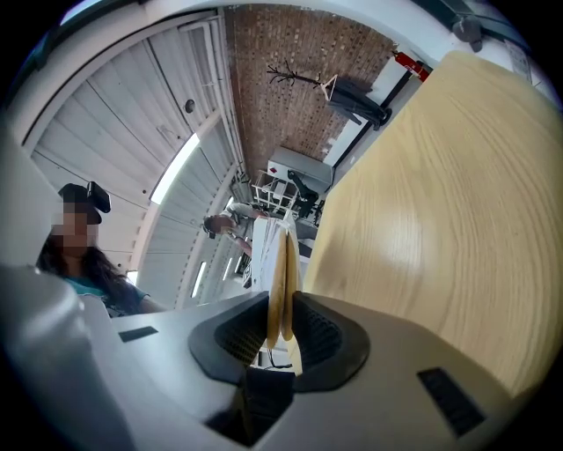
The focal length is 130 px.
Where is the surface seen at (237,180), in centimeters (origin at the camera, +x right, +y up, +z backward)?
(-157.0, 159.5, -426.9)

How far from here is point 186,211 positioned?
255.4 centimetres

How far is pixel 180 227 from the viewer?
251.6 cm

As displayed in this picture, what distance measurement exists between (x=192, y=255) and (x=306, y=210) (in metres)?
3.228

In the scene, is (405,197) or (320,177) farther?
(320,177)

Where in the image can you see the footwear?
(281, 269)

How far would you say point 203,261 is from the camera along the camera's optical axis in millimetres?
3710

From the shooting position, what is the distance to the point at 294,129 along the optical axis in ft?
7.674

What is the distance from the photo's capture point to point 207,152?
98.43 inches

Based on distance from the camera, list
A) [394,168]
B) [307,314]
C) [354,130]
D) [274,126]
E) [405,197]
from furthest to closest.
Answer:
[274,126] → [354,130] → [394,168] → [405,197] → [307,314]

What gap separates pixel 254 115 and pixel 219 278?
4.817 metres

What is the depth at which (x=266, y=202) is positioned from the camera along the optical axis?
4690 mm

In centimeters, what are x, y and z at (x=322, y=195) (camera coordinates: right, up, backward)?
(98.4, 79.2, -319.9)

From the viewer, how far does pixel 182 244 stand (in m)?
2.735

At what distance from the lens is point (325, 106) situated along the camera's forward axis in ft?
5.500

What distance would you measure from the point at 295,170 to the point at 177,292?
437.6cm

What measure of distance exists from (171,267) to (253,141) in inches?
142.22

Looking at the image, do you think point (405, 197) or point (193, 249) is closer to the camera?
point (405, 197)
